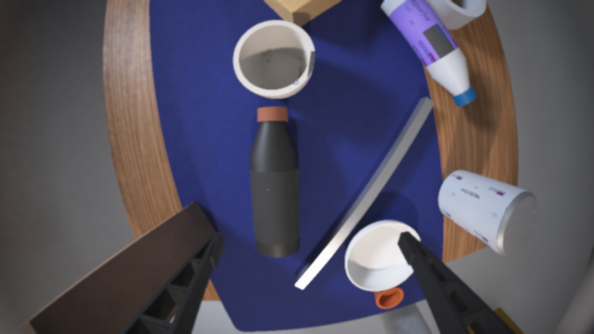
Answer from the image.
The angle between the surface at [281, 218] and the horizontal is 21°.
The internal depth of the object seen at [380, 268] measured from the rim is 24 mm.
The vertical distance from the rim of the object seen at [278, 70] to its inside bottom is 58 mm.
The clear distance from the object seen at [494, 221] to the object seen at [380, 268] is 48 mm.
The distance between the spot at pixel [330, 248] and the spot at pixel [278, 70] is 210 mm.
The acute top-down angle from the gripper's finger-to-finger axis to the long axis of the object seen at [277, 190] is 88°.
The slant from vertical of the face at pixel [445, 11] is 0°.
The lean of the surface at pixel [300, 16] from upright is 0°.
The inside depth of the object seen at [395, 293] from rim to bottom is 16 mm.
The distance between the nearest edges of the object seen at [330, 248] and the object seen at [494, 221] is 73 mm.
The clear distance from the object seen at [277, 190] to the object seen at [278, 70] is 8 mm.
